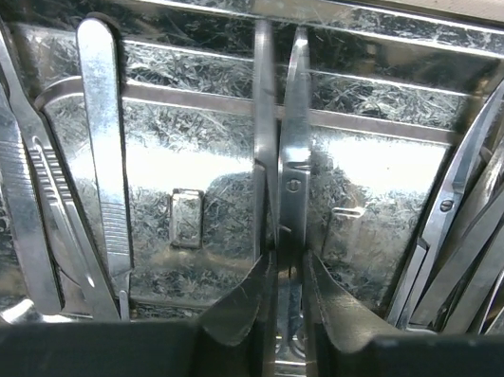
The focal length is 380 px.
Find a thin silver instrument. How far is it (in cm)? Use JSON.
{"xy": [97, 45], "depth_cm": 11.1}
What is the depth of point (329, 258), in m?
0.151
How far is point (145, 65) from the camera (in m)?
0.116
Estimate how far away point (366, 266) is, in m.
0.153
